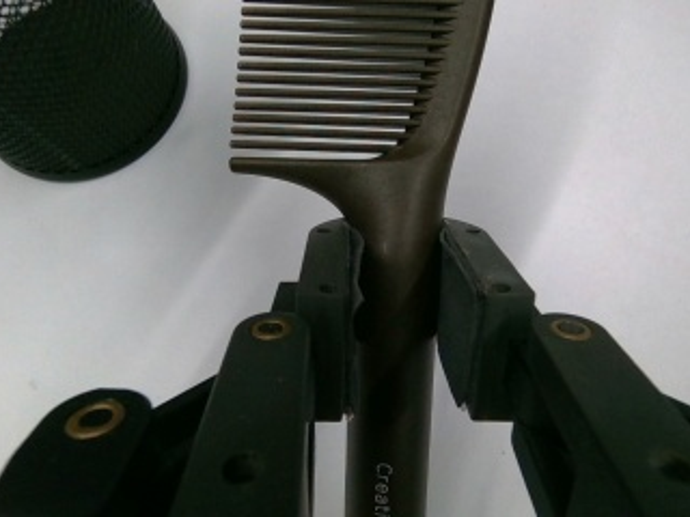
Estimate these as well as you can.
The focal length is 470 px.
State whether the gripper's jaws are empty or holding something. The jaws are holding something.
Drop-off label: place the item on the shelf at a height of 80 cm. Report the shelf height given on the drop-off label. 80 cm
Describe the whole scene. A robot gripper with two black jaws is closed around the handle of a dark wide-toothed comb. Beneath it is a plain white surface, and part of a round black mesh container shows in the upper left corner.
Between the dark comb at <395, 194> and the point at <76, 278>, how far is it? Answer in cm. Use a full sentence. The vector from the point at <76, 278> to the dark comb at <395, 194> has a length of 13.0 cm.
